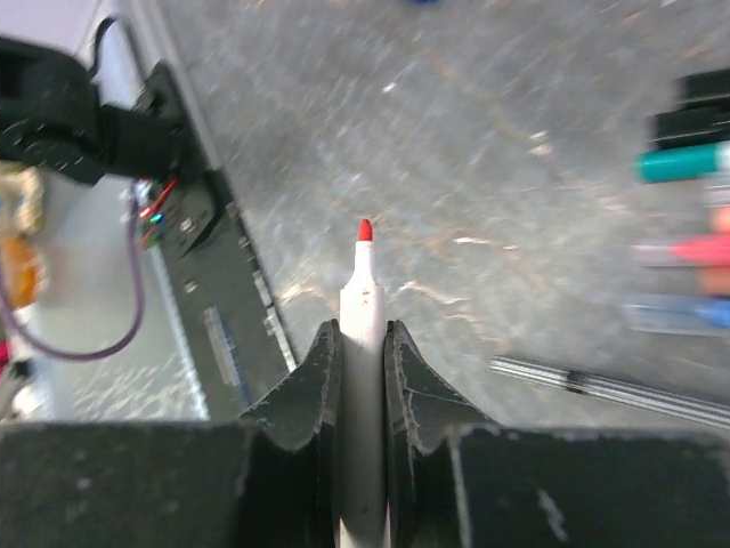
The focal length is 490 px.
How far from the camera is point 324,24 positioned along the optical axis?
0.346 meters

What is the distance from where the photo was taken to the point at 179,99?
46.2 centimetres

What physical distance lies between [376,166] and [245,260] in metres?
0.143

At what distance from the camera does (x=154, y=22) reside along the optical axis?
1.693ft

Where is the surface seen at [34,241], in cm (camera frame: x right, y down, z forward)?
(-49.1, -4.8, 73.6)

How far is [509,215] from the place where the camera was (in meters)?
0.248

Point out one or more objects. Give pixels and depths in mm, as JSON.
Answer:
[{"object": "white pen", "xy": [361, 303], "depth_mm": 131}, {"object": "thin grey stick", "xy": [679, 400], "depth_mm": 195}]

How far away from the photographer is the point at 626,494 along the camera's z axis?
0.031 metres

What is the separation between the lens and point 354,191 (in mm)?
319

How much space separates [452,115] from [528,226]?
7.9 cm

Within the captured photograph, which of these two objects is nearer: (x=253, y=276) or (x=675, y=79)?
(x=675, y=79)

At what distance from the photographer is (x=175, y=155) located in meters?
0.440

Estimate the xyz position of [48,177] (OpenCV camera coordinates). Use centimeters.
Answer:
(-45.5, -13.9, 71.2)

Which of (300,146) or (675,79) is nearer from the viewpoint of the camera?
(675,79)

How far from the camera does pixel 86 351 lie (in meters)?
0.589

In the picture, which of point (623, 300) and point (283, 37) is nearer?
point (623, 300)

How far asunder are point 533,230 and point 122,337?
0.440 m

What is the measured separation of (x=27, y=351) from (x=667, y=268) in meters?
0.823
